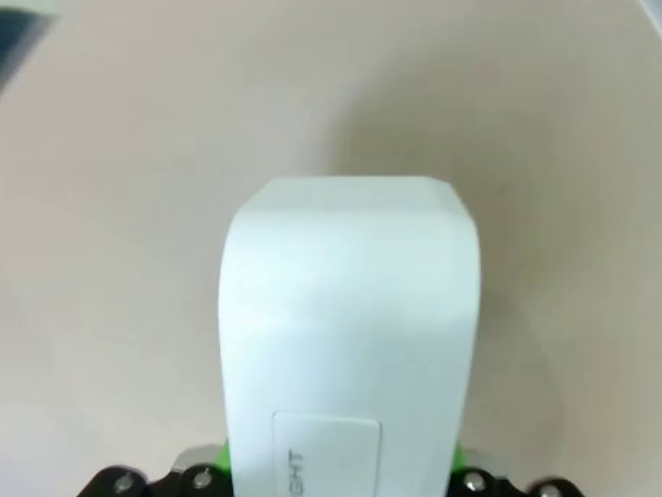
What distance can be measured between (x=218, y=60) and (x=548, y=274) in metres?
0.161

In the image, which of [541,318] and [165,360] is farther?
[165,360]

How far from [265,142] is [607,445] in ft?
0.719

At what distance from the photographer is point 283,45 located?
194 millimetres

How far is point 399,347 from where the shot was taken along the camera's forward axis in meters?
0.086

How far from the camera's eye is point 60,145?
0.726 ft

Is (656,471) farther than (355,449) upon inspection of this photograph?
Yes

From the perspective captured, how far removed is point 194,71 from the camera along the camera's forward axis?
20.2 cm

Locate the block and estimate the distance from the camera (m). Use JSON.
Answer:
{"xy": [349, 371], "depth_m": 0.088}

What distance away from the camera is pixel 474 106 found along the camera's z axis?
0.624 ft

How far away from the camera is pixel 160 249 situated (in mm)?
230

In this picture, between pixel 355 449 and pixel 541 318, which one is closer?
pixel 355 449

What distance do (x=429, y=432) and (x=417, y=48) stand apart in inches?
5.76

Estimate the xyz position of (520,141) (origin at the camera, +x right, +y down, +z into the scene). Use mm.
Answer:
(74, -42, 191)

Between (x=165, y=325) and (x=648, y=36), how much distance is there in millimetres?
249

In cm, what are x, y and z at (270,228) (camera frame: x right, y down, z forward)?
(-1.0, -0.3, 8.9)

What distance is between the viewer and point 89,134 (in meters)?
0.217

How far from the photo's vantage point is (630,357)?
8.31 inches
